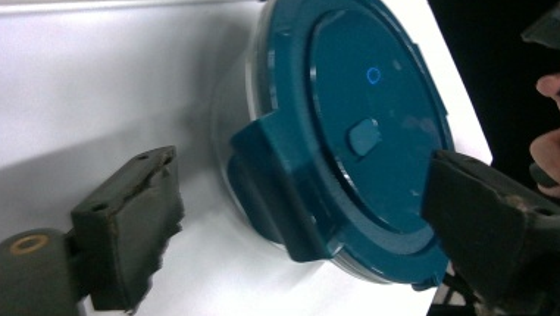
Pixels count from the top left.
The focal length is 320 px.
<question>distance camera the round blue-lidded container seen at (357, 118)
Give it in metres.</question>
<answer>0.131 meters</answer>
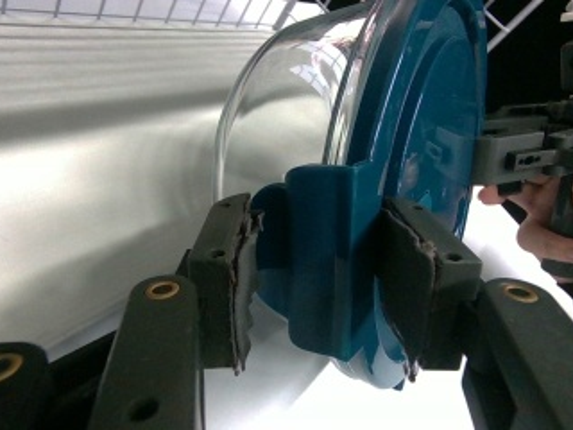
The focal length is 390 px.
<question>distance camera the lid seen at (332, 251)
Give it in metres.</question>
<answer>0.096 meters</answer>
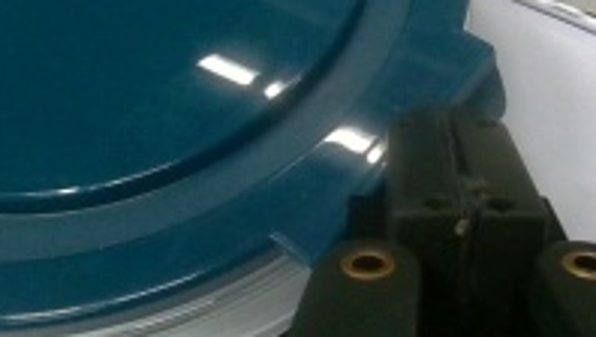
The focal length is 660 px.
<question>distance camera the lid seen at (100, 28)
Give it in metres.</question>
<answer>0.122 meters</answer>
